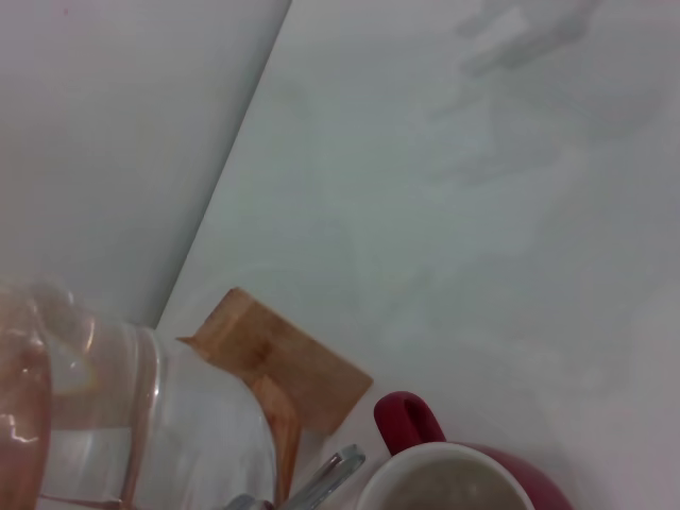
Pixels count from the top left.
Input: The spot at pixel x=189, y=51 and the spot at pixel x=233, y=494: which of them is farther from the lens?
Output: the spot at pixel x=189, y=51
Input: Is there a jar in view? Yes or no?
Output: yes
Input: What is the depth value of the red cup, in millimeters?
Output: 268 millimetres
